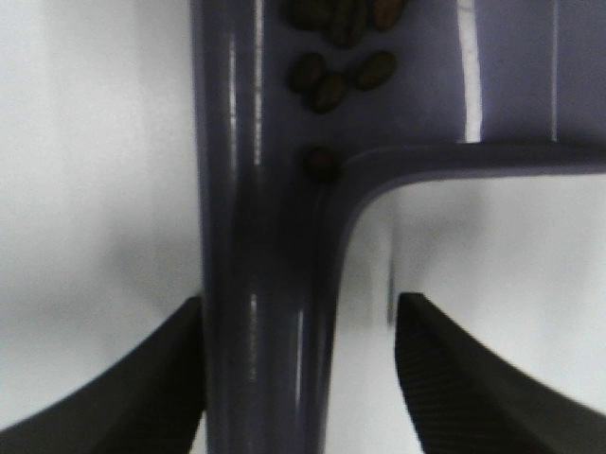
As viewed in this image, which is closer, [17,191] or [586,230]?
[17,191]

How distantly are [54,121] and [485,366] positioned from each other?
4.06 inches

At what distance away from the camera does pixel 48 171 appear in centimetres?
11.0

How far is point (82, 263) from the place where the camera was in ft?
0.388

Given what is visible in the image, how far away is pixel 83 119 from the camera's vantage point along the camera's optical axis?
10.8 centimetres

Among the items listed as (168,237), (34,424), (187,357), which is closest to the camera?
(34,424)

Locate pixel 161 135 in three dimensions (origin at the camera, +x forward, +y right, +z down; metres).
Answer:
(0.112, -0.033, -0.017)

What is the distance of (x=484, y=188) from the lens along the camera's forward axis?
0.426ft

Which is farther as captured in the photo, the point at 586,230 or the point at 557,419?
the point at 586,230

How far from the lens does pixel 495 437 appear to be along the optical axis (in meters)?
0.067

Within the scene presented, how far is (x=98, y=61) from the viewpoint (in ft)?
0.342

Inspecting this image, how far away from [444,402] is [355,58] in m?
0.076

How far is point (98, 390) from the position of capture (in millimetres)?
77

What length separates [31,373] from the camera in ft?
0.413

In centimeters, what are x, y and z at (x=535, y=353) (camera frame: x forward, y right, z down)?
(15.1, 7.5, 4.7)

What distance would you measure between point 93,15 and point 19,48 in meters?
0.017

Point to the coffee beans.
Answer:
[331,77]

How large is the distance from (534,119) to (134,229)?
10.6 centimetres
